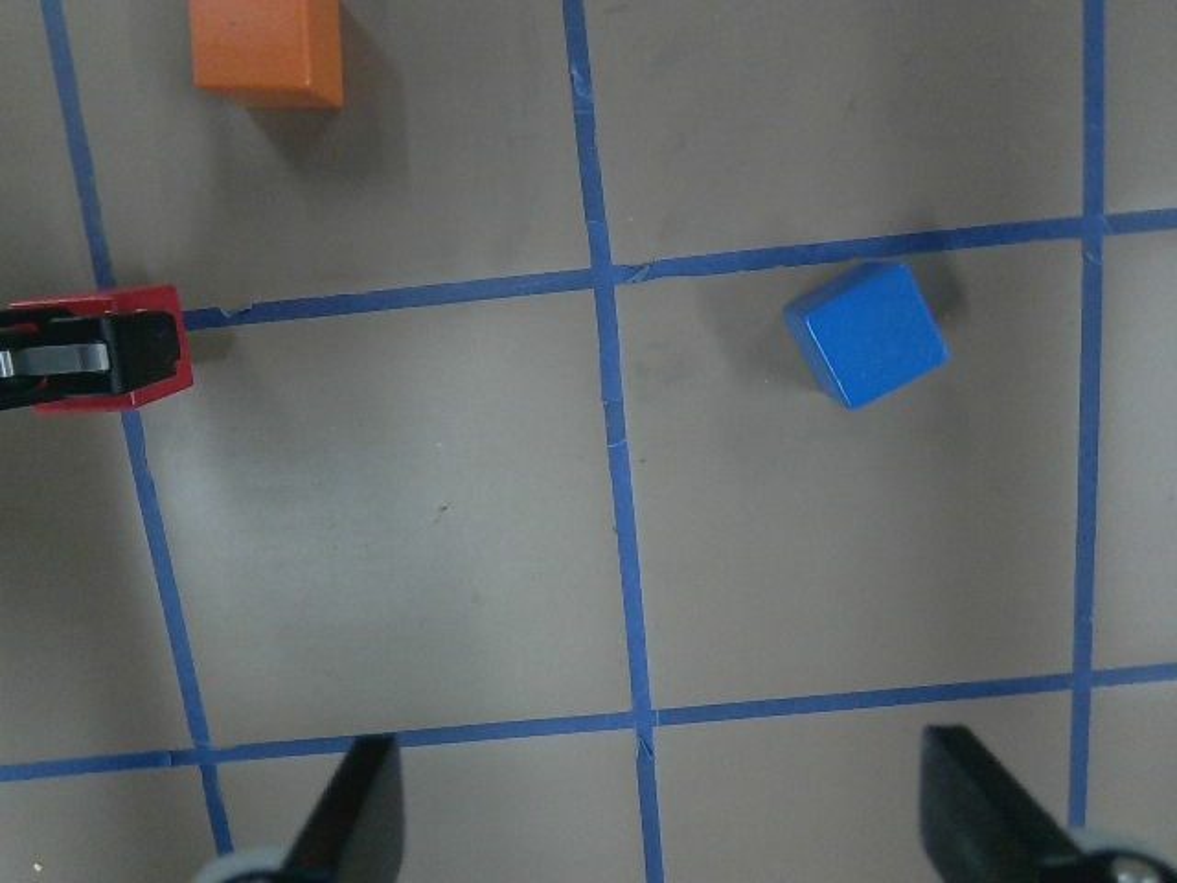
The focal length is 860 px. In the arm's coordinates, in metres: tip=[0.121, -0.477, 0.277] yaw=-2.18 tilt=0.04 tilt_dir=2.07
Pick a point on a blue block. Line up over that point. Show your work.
Blue block: pixel (865, 330)
Where the gripper would land: (626, 475)
Offset right in the image ~ 0.105 m
Offset up in the image ~ 0.072 m
Image right, in the arm's axes = (cos(yaw), sin(yaw)) = (cos(-2.18), sin(-2.18)) = (-0.572, -0.820)
Image up, in the arm's axes = (-sin(yaw), cos(yaw)) = (0.820, -0.572)
Move = offset right * image right + offset up * image up = 0.105 * (-0.572, -0.820) + 0.072 * (0.820, -0.572) = (-0.001, -0.127) m
New position = tip + move = (0.121, -0.477) + (-0.001, -0.127) = (0.120, -0.604) m
Length of the move = sqrt((-0.001)**2 + (-0.127)**2) = 0.127 m
Lined up before the move (within 0.02 m)? 0.127 >= 0.02, so no
